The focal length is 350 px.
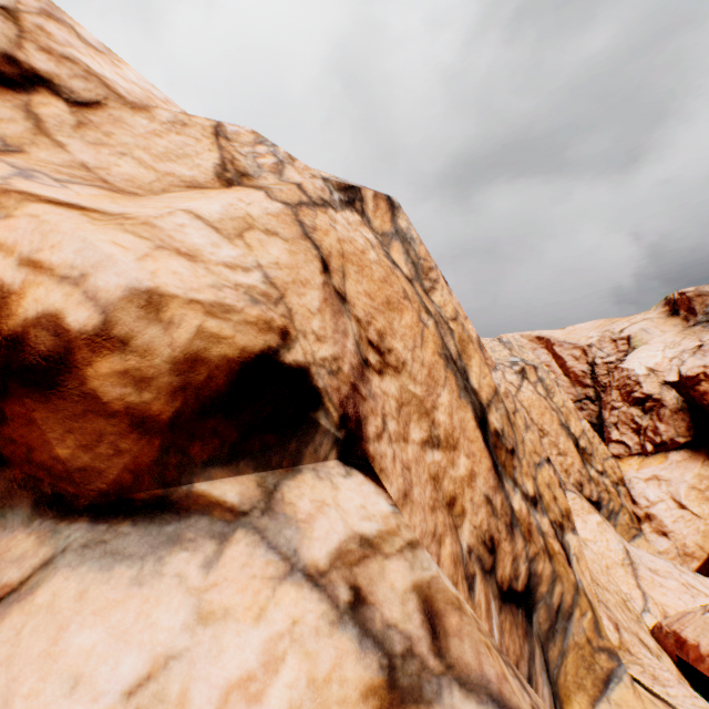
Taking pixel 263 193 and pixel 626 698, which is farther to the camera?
pixel 626 698

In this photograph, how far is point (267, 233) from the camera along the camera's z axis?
5121 millimetres

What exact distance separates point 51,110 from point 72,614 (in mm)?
6075

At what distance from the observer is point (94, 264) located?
10.4ft

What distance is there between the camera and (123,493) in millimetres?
3297

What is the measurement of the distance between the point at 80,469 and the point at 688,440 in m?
44.1

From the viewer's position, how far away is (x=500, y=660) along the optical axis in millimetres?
2977

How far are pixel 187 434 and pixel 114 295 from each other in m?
1.43

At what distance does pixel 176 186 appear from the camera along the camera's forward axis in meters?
5.52

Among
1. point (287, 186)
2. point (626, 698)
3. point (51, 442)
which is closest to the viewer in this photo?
point (51, 442)

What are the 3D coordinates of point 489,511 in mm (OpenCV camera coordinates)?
(2966, 3455, 7812)

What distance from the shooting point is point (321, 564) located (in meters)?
3.14

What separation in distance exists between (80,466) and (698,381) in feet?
138

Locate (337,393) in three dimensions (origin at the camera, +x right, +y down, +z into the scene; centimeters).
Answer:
(-22, 51, 463)

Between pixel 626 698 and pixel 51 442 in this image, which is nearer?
pixel 51 442

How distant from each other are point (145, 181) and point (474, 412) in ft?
26.7

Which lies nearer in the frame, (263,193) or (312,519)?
(312,519)

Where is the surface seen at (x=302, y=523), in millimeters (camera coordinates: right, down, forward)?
(-498, 1633, 3426)

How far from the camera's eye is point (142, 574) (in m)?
2.80

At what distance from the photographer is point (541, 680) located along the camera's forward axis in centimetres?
808

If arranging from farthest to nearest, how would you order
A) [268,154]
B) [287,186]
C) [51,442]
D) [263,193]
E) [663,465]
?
[663,465]
[268,154]
[287,186]
[263,193]
[51,442]

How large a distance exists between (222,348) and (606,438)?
1800 inches

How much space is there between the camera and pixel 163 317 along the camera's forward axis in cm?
325
